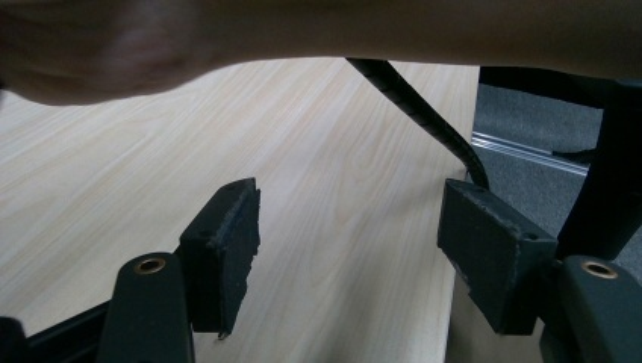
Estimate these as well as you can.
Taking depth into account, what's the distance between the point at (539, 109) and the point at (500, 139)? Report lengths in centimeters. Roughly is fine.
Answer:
36 cm
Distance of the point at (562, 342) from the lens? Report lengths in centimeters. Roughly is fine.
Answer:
6 cm
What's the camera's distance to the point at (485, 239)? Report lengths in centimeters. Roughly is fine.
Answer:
8 cm
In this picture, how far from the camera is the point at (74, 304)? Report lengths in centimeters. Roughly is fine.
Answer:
16 cm
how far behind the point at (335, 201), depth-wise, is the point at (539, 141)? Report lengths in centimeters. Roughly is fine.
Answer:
109 cm
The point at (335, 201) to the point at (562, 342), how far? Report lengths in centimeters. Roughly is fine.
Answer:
15 cm
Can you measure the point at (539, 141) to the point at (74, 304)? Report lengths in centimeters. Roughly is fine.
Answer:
153 cm
